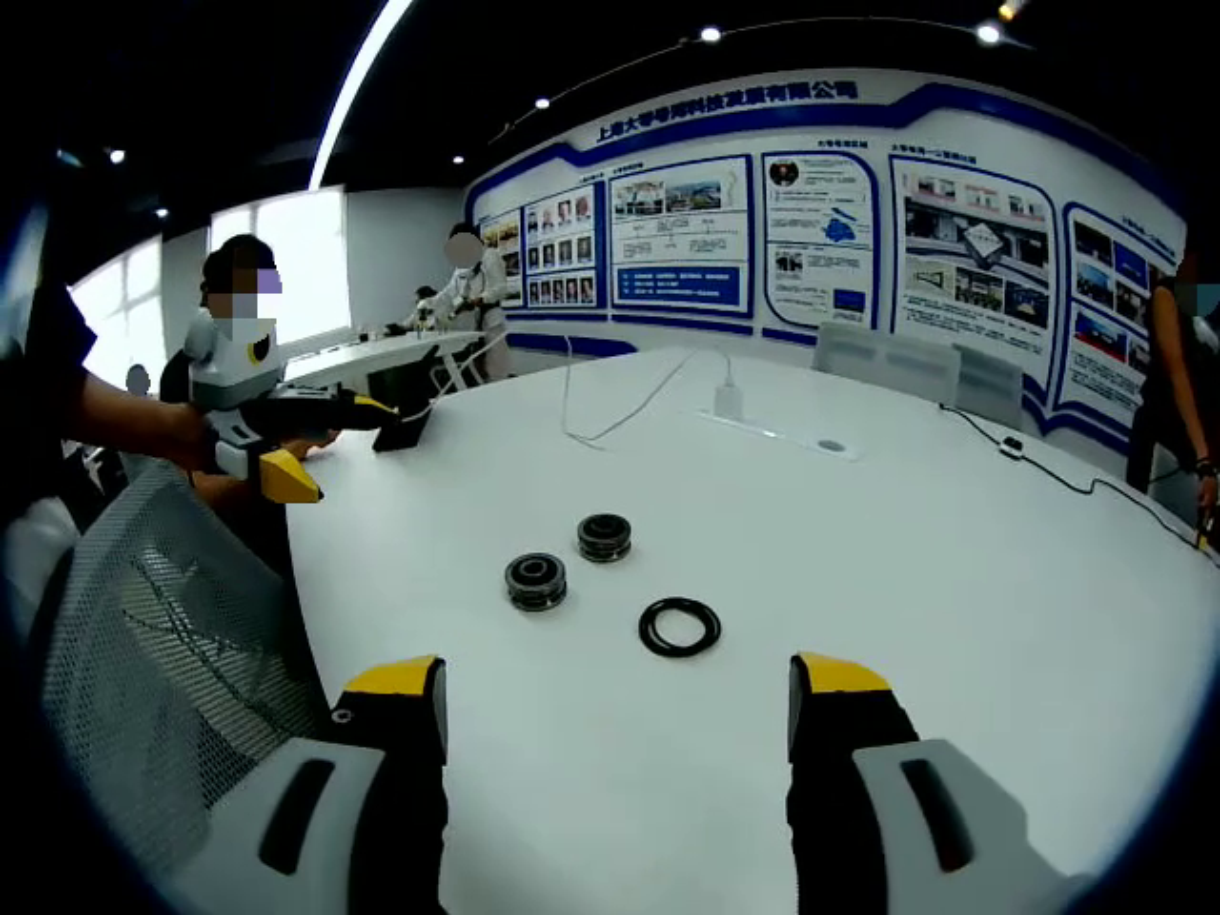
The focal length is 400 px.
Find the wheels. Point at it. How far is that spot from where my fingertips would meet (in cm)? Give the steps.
Where the fingertips would meet: at (629, 655), depth ≈ 12.5 cm
Wheels: at (536, 582), depth ≈ 24.9 cm
Ahead = object depth - fingertip depth = 24.9 - 12.5 = 12.4 cm
Right of the fingertips ≈ -5.6 cm
Down from the fingertips ≈ 0.9 cm
Distance = sqrt(ahead^2 + right^2 + down^2) = sqrt(12.4^2 + (-5.6)^2 + 0.9^2) = 13.6 cm
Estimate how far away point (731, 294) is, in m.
2.24
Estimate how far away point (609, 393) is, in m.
0.74
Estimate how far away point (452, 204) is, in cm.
367.1
